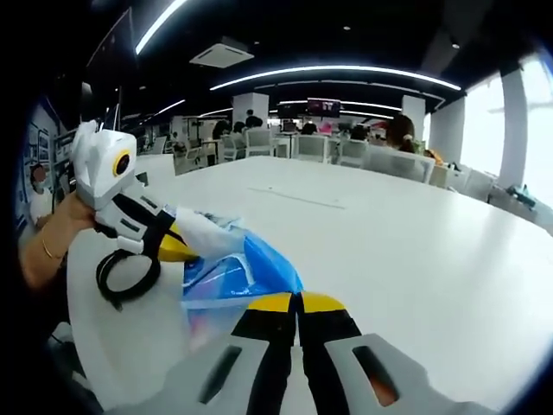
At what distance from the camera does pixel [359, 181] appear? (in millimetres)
705 mm

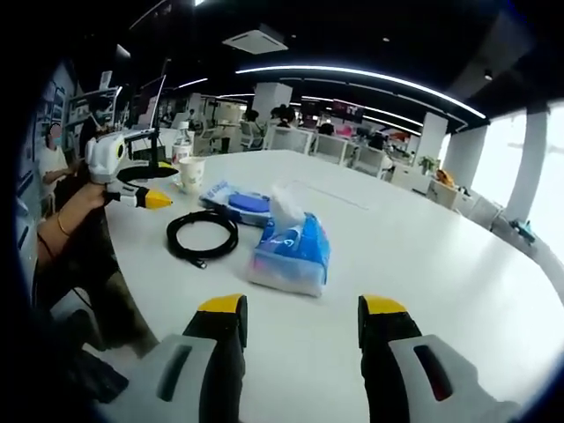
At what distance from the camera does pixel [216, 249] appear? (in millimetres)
257 mm

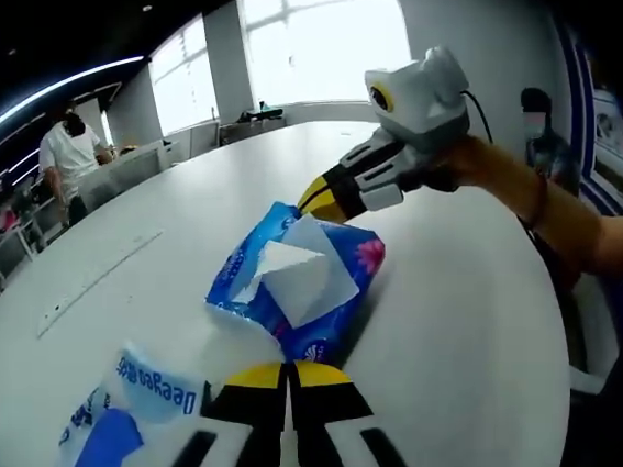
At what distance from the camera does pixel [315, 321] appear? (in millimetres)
140 mm

